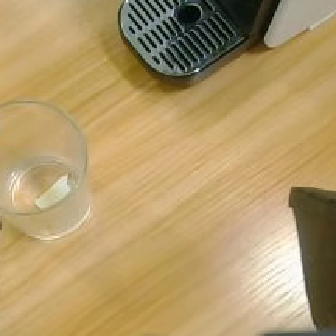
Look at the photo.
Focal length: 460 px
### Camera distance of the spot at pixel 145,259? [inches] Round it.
roughly 13 in

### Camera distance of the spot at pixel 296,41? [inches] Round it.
roughly 16 in

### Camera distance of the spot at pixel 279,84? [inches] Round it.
roughly 15 in

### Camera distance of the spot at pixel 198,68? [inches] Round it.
roughly 14 in

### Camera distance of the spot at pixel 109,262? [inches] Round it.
roughly 13 in

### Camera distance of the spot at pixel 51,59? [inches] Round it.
roughly 15 in

